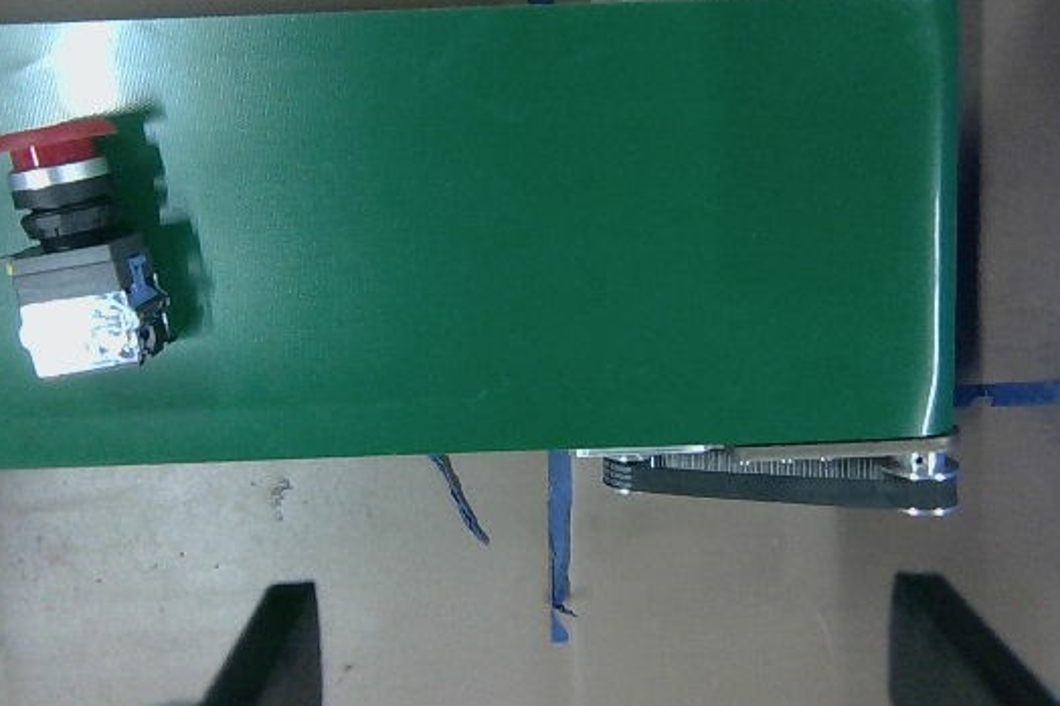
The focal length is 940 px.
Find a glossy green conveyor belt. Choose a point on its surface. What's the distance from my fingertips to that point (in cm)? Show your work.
Where the fingertips would meet: pixel (599, 599), depth ≈ 16.0 cm
Glossy green conveyor belt: pixel (658, 221), depth ≈ 31.7 cm
Ahead = object depth − fingertip depth = 31.7 − 16.0 = 15.7 cm
Right of the fingertips ≈ 3.1 cm
Down from the fingertips ≈ -7.1 cm
Straight-line distance = √(ahead² + right² + down²) = √(15.7² + 3.1² + (-7.1)²) = 17.5 cm
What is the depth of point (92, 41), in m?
0.309
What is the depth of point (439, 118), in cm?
31.2
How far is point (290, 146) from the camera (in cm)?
31.3
